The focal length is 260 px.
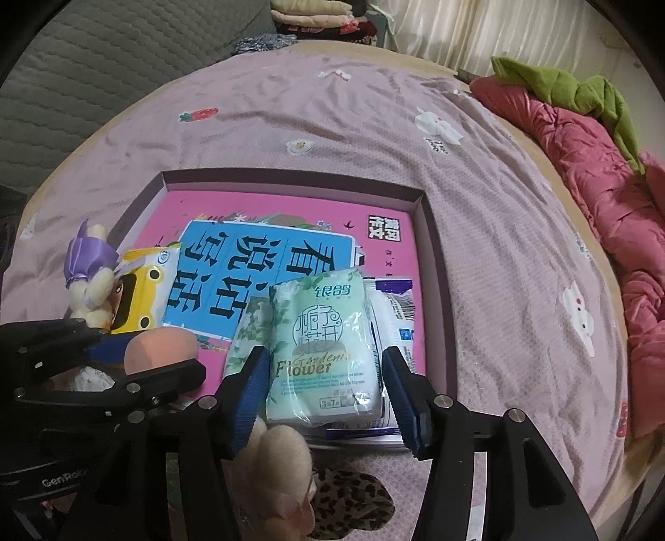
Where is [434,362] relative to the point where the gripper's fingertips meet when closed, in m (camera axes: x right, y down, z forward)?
(0.071, 0.016, 0.029)

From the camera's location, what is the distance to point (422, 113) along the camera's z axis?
0.381 m

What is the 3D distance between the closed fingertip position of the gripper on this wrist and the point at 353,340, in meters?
0.021

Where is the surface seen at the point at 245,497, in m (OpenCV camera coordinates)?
(-0.033, 0.087, 0.074)

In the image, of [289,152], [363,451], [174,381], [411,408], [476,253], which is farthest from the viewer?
[289,152]

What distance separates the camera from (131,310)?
6.03 inches

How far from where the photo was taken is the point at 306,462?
79 mm

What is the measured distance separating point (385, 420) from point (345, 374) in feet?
0.132

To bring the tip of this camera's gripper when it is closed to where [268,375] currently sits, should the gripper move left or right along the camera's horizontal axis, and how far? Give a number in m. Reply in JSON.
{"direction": "left", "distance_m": 0.029}

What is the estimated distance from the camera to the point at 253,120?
32.6 centimetres

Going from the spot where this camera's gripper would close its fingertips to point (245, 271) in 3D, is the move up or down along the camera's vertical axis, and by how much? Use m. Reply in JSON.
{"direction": "up", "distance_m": 0.047}

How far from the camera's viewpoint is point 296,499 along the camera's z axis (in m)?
0.072

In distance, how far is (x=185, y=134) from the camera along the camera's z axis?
0.310m

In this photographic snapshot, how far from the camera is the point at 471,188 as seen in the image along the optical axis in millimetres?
278

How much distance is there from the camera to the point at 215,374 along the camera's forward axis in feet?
0.505

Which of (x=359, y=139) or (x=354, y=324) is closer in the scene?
(x=354, y=324)

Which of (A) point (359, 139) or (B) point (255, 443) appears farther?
(A) point (359, 139)

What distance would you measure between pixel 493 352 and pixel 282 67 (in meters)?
0.738

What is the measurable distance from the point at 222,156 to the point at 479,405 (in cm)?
38.5

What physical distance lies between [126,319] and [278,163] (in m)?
0.233

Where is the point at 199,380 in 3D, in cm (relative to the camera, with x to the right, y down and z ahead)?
(-7.1, 5.3, 12.3)

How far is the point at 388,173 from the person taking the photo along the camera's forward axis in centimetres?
27.5

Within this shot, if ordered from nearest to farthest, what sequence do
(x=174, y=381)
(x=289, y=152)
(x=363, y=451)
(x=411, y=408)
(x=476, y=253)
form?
1. (x=411, y=408)
2. (x=174, y=381)
3. (x=363, y=451)
4. (x=476, y=253)
5. (x=289, y=152)

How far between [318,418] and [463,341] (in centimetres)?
13.7

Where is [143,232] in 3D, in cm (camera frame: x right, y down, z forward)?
(-19.7, -5.7, 21.8)

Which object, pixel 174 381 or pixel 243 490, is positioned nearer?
pixel 243 490

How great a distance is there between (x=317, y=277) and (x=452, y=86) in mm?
736
